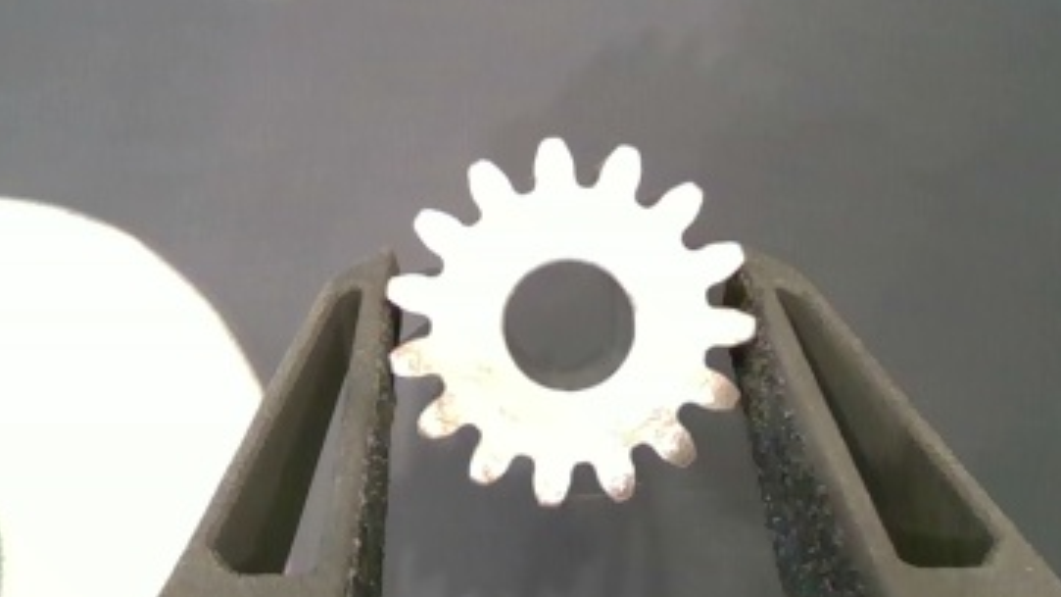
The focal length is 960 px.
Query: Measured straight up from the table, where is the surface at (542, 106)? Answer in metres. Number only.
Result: 0.000
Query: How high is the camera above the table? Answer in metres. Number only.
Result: 0.192
